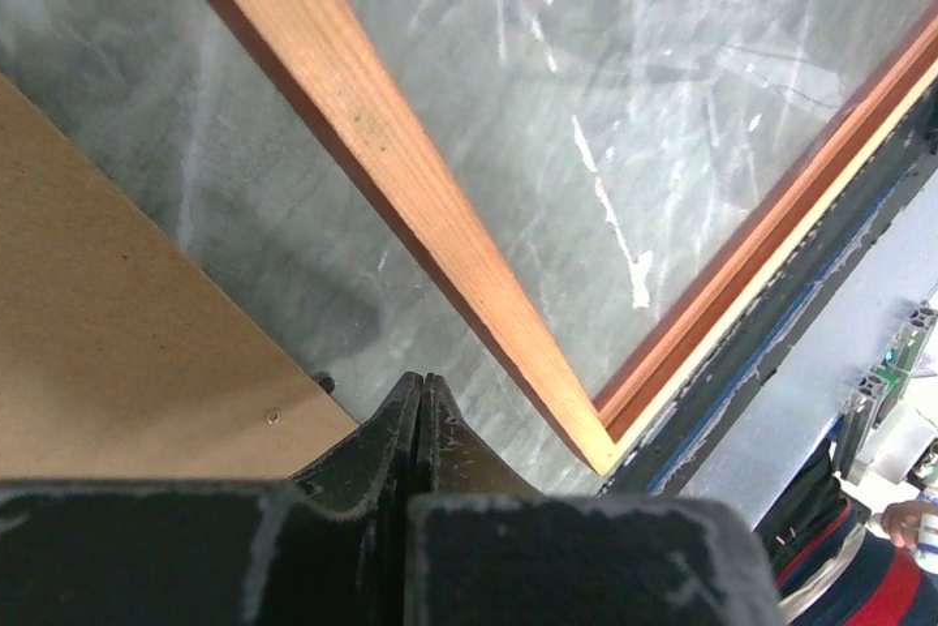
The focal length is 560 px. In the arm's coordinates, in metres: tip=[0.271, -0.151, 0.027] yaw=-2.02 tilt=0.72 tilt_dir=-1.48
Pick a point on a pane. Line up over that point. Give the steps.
Pane: at (623, 114)
Going straight down, the gripper lands at: (384, 347)
Error right in the image ≈ 0.091 m
Error up in the image ≈ 0.055 m
Image right, in the arm's axes = (cos(yaw), sin(yaw)) = (cos(-2.02), sin(-2.02)) = (-0.434, -0.901)
Image up, in the arm's axes = (-sin(yaw), cos(yaw)) = (0.901, -0.434)
Move = error right × image right + error up × image up = 0.091 × (-0.434, -0.901) + 0.055 × (0.901, -0.434) = (0.010, -0.106) m
Target = tip + move = (0.271, -0.151) + (0.010, -0.106) = (0.281, -0.257) m
Distance to move = √(0.010² + (-0.106)²) = 0.106 m
Already lined up (within 0.02 m)? 0.106 ≥ 0.02, so no
